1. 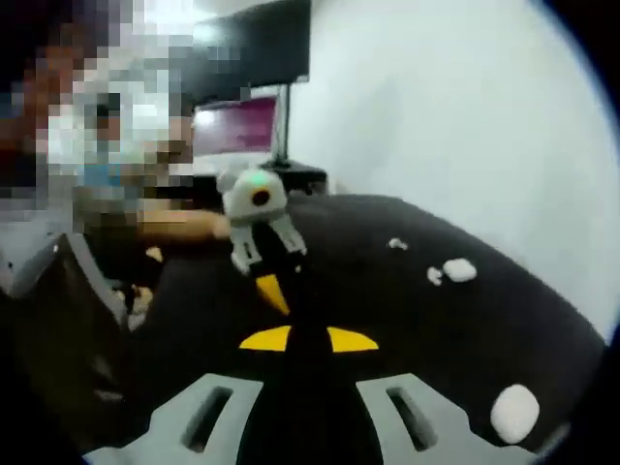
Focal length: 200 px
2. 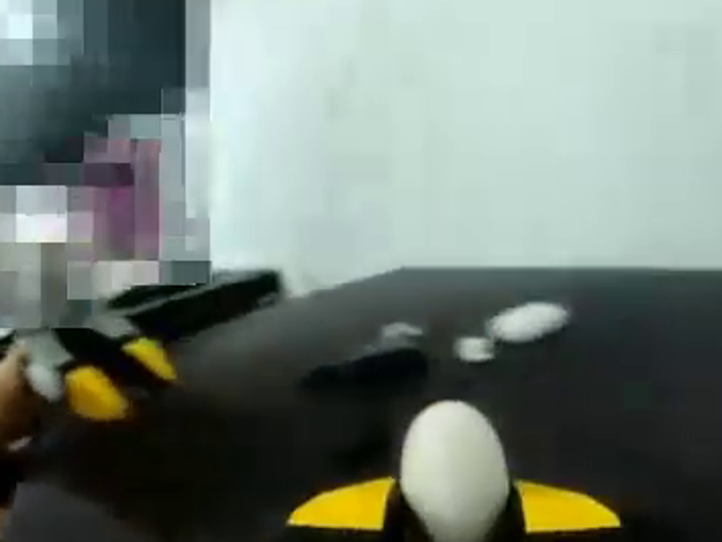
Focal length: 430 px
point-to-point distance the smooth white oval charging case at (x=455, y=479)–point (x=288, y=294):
1378 mm
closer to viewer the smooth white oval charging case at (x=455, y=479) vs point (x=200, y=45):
The smooth white oval charging case at (x=455, y=479)
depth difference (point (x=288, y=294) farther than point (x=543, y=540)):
1380 mm
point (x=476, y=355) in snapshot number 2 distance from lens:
323 mm
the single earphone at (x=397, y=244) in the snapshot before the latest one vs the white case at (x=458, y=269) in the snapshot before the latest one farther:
The single earphone
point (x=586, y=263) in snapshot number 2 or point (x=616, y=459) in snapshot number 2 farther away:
Point (x=586, y=263) in snapshot number 2
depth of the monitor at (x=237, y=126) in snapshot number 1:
623 mm
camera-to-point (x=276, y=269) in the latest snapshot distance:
1472 mm
